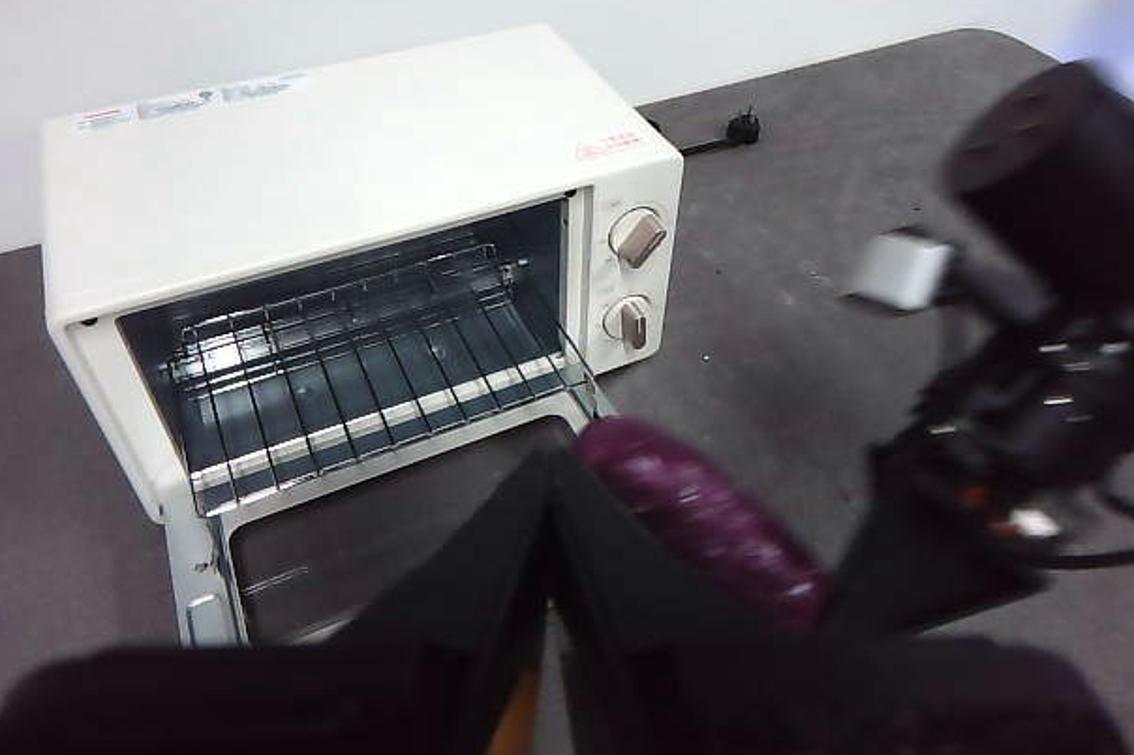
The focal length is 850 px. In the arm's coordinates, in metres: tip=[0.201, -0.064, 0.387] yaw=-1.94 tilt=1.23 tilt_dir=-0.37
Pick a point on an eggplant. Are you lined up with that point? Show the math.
Eggplant: pixel (703, 521)
Where the gripper would land if it went straight down: below the picture
Offset right in the picture ≈ 0.041 m
Offset up in the picture ≈ 0.066 m
Picture right, in the arm's axes = (cos(yaw), sin(yaw)) = (cos(-1.94), sin(-1.94)) = (-0.361, -0.933)
Picture up, in the arm's axes = (-sin(yaw), cos(yaw)) = (0.933, -0.361)
Move = offset right × picture right + offset up × picture up = 0.041 × (-0.361, -0.933) + 0.066 × (0.933, -0.361) = (0.047, -0.062) m
Target = tip + move = (0.201, -0.064) + (0.047, -0.062) = (0.248, -0.126) m
Length of the move = √(0.047² + (-0.062)²) = 0.078 m
Lined up (within 0.02 m)? 0.078 ≥ 0.02, so no
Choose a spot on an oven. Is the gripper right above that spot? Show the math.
Oven: pixel (308, 153)
Where the gripper would land if it went straight down: below the picture
Offset right in the picture ≈ -0.147 m
Offset up in the picture ≈ 0.383 m
Picture right, in the arm's axes = (cos(yaw), sin(yaw)) = (cos(-1.94), sin(-1.94)) = (-0.361, -0.933)
Picture up, in the arm's axes = (-sin(yaw), cos(yaw)) = (0.933, -0.361)
Move = offset right × picture right + offset up × picture up = -0.147 × (-0.361, -0.933) + 0.383 × (0.933, -0.361) = (0.410, -0.001) m
Target = tip + move = (0.201, -0.064) + (0.410, -0.001) = (0.611, -0.065) m
Length of the move = √(0.410² + (-0.001)²) = 0.410 m
Lined up (within 0.02 m)? 0.410 ≥ 0.02, so no
